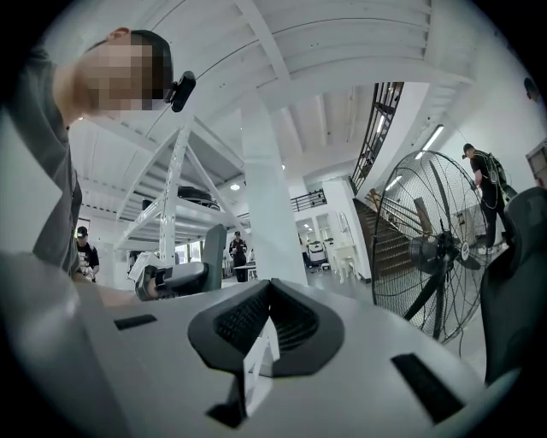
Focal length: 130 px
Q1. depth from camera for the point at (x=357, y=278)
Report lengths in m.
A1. It's about 2.322 metres away.

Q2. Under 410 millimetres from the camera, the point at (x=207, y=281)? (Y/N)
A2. Y

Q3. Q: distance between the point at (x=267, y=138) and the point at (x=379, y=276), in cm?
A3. Somewhere around 274.5 centimetres.

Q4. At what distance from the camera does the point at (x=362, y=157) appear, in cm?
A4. The camera is 387.5 centimetres from the point at (x=362, y=157).

